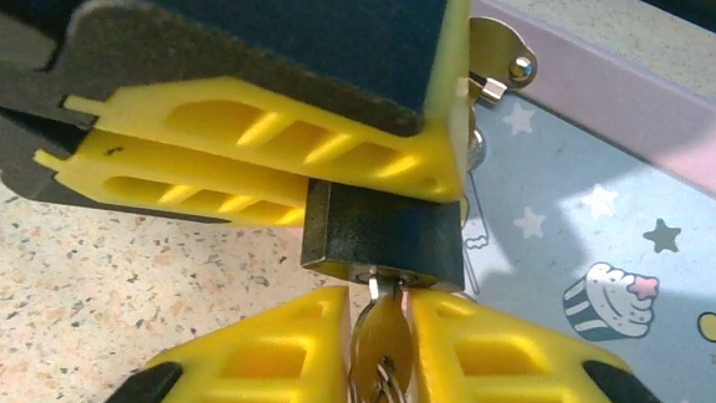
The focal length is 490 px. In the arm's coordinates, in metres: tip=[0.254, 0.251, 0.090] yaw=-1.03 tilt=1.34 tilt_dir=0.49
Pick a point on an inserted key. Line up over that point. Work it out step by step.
Inserted key: at (379, 360)
Going straight down, the gripper lands at: (378, 311)
Gap right in the image ~ -0.002 m
Gap up in the image ~ -0.013 m
Image right, in the arm's axes = (cos(yaw), sin(yaw)) = (cos(-1.03), sin(-1.03)) = (0.515, -0.857)
Image up, in the arm's axes = (-sin(yaw), cos(yaw)) = (0.857, 0.515)
Move = gap right * image right + gap up * image up = -0.002 * (0.515, -0.857) + (-0.013) * (0.857, 0.515) = (-0.012, -0.005) m
Goal = tip + move = (0.254, 0.251) + (-0.012, -0.005) = (0.242, 0.246) m
Length of the move = sqrt((-0.012)**2 + (-0.005)**2) = 0.013 m
Lined up already (within 0.02 m)? 0.013 < 0.02, so yes
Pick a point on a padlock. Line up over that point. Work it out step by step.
Padlock: at (382, 231)
Going straight down, the gripper lands at: (378, 311)
Gap right in the image ~ -0.005 m
Gap up in the image ~ 0.002 m
Image right, in the arm's axes = (cos(yaw), sin(yaw)) = (cos(-1.03), sin(-1.03)) = (0.515, -0.857)
Image up, in the arm's axes = (-sin(yaw), cos(yaw)) = (0.857, 0.515)
Move = gap right * image right + gap up * image up = -0.005 * (0.515, -0.857) + 0.002 * (0.857, 0.515) = (-0.001, 0.005) m
Goal = tip + move = (0.254, 0.251) + (-0.001, 0.005) = (0.253, 0.256) m
Length of the move = sqrt((-0.001)**2 + 0.005**2) = 0.005 m
Lined up already (within 0.02 m)? 0.005 < 0.02, so yes
